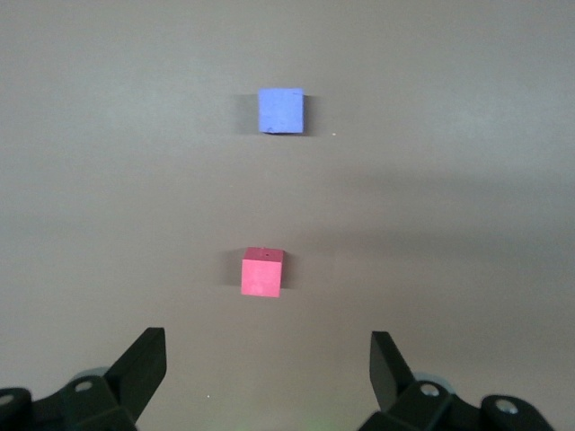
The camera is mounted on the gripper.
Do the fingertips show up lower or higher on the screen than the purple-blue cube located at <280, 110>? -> lower
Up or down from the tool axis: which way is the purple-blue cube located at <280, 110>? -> up
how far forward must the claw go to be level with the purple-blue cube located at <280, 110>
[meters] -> 0.337
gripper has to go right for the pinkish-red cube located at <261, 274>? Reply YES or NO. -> NO
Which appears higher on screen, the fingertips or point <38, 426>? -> the fingertips
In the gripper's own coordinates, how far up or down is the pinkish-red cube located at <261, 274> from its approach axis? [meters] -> 0.055 down
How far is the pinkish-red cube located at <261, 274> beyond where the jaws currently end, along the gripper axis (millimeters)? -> 371
